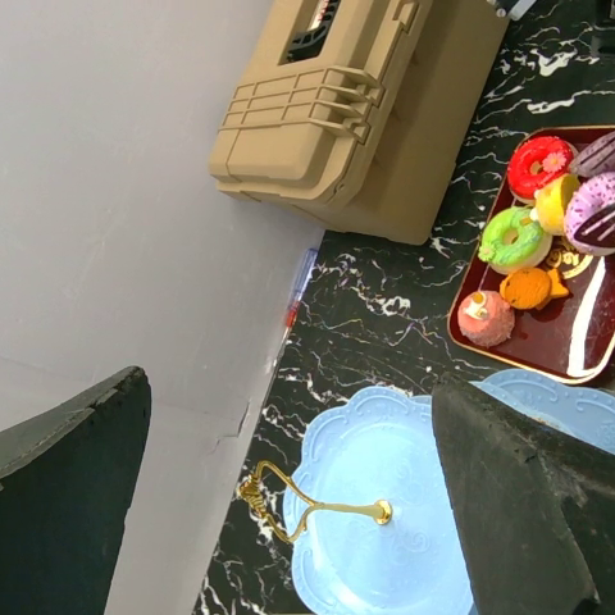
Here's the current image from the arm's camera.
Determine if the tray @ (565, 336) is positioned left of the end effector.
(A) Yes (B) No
(B) No
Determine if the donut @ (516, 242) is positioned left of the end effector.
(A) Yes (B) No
(B) No
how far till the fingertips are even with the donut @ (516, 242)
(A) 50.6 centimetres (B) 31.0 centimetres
(B) 31.0 centimetres
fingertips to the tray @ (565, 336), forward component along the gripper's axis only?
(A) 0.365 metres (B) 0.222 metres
(B) 0.222 metres
